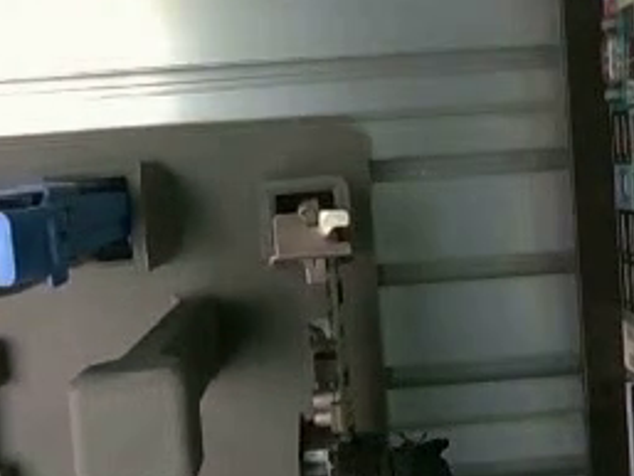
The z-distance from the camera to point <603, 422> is 362 mm.
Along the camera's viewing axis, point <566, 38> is 352 mm out.
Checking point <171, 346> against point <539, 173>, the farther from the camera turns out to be point <539, 173>.
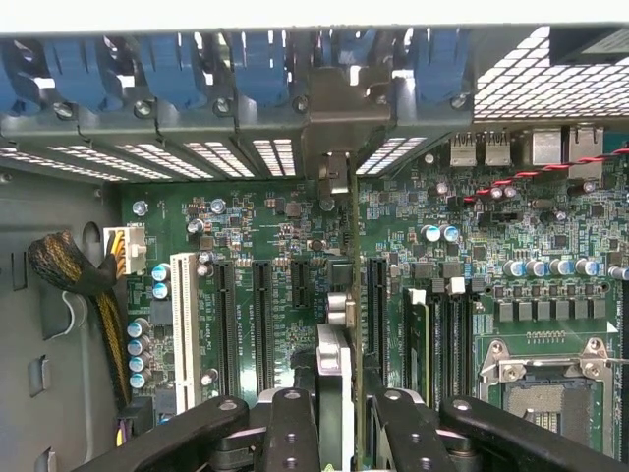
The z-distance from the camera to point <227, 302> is 209 mm.
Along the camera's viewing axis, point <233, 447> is 93 mm out.
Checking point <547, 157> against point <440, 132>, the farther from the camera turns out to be point <547, 157>.
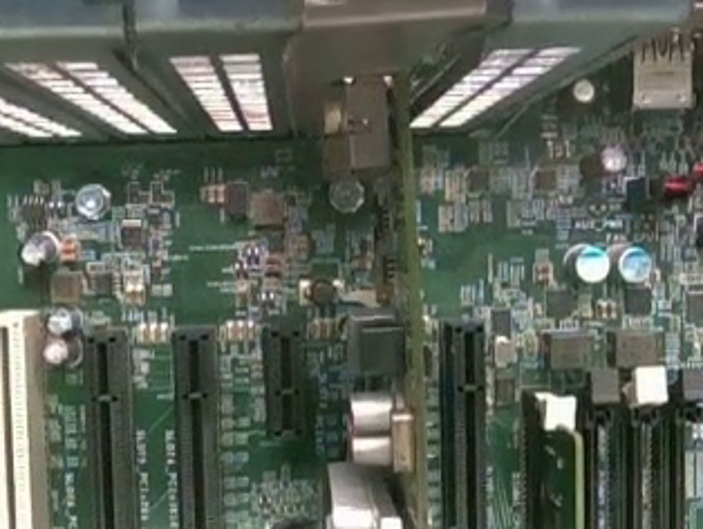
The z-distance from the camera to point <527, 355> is 210 mm.
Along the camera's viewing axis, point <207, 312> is 205 mm out.
